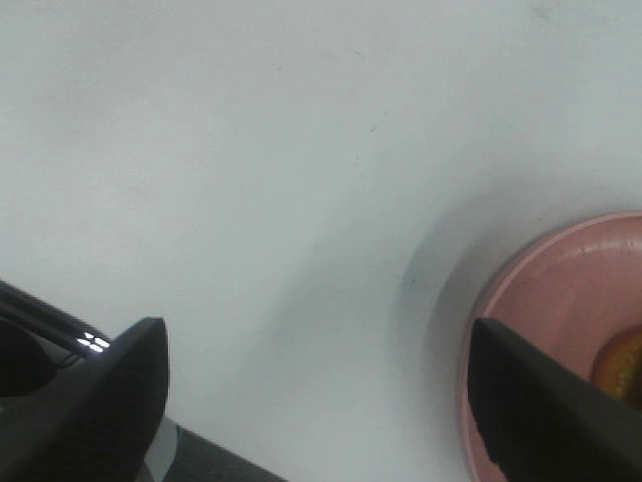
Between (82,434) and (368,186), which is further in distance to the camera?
(368,186)

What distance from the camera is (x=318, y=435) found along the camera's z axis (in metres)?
0.271

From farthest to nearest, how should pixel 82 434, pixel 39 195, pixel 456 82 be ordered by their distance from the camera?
1. pixel 456 82
2. pixel 39 195
3. pixel 82 434

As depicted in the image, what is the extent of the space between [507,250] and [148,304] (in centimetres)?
19.8

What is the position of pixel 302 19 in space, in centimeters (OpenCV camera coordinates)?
(-1.0, -11.9, 26.7)

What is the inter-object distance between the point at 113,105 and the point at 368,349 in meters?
0.183

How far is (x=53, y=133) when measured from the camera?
247 millimetres

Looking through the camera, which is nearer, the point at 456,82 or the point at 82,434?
the point at 82,434

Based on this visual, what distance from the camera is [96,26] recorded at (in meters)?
0.249

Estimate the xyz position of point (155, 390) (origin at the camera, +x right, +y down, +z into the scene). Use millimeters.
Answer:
(-36, 32, 111)

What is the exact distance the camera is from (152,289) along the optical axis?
258 millimetres

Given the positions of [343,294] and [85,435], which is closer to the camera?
[85,435]

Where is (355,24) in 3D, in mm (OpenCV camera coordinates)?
(19, -118, 272)

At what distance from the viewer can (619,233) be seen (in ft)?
0.904

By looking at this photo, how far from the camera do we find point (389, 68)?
0.905 ft

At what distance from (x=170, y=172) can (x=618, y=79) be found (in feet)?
0.872

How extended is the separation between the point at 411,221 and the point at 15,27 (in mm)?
222

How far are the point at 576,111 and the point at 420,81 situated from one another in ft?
0.318

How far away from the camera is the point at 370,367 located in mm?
275

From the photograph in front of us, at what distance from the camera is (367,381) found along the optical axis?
27.5 centimetres

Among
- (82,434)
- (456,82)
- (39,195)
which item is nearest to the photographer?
(82,434)

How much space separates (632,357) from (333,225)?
0.167 m

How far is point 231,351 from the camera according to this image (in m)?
0.263
